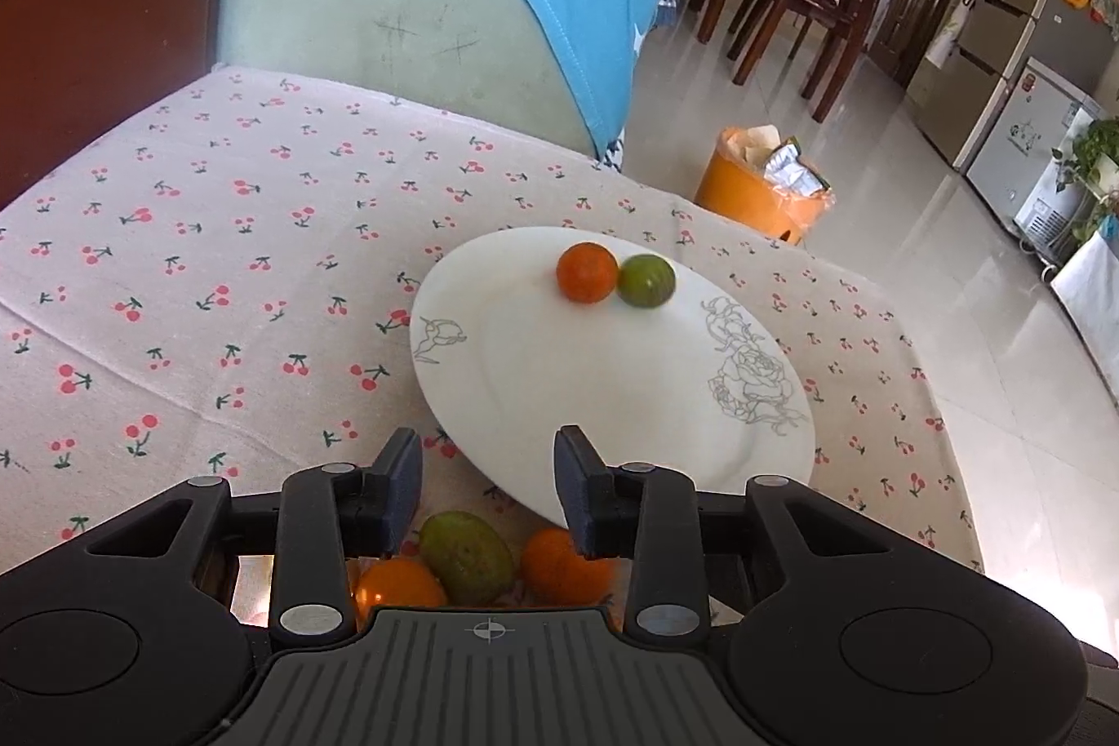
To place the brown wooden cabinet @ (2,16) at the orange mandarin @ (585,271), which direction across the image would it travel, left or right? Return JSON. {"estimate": "right"}
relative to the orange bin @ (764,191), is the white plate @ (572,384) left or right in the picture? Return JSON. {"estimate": "left"}
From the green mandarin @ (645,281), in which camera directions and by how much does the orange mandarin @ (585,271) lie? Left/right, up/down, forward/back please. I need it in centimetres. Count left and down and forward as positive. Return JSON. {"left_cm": 3.4, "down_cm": -0.5, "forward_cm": -1.0}
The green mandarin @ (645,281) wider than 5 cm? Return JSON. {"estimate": false}
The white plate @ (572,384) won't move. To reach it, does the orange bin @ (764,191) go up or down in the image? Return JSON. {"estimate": "down"}
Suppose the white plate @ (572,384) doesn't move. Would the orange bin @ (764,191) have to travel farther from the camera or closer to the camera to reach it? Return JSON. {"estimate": "closer"}
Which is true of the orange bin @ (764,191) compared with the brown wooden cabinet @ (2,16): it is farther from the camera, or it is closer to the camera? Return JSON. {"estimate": "farther"}
